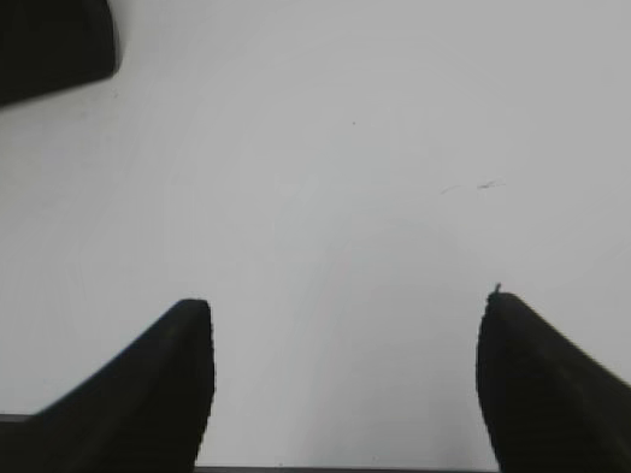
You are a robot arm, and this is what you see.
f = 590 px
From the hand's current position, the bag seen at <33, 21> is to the left.
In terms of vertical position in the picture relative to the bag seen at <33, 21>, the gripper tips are further down.
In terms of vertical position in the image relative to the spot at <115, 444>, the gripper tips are further up.
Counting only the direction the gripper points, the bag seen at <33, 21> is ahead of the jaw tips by 225 mm.
